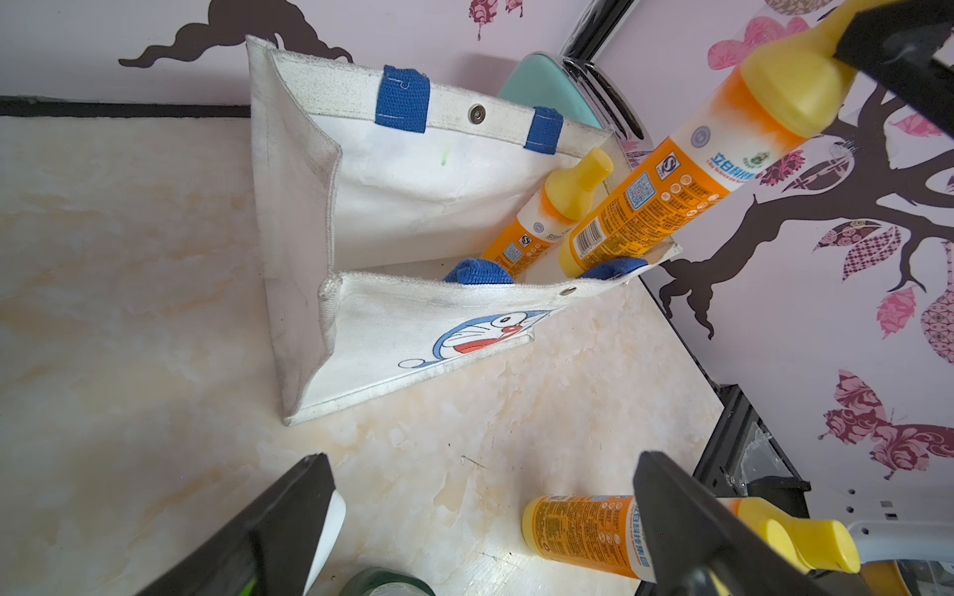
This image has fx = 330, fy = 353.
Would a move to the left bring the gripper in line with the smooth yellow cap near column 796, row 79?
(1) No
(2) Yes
(1) No
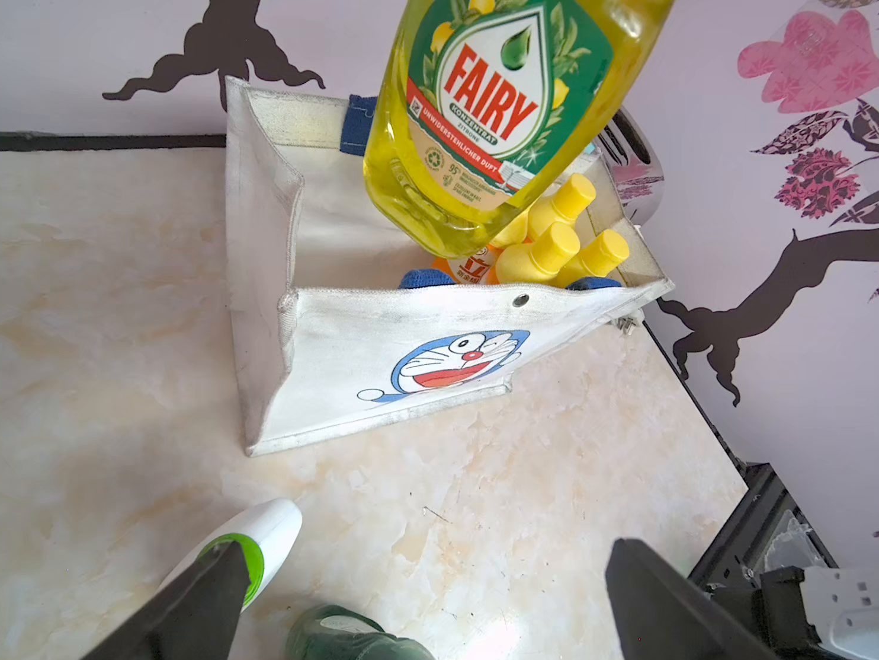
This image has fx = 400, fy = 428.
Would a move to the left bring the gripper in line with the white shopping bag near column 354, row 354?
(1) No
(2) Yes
(2) Yes
